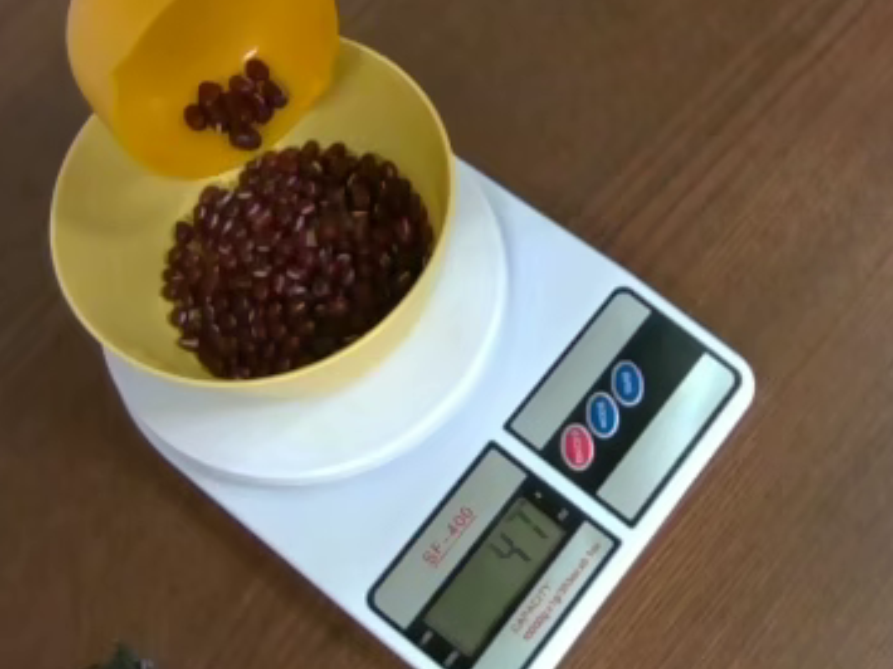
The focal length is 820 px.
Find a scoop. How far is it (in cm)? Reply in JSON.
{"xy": [202, 69], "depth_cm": 20.4}
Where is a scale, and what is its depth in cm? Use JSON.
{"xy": [519, 489], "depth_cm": 27.6}
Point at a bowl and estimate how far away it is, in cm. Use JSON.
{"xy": [252, 252], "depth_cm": 27.0}
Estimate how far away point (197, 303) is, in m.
0.27
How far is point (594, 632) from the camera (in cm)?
28.2
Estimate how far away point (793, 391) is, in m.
0.30
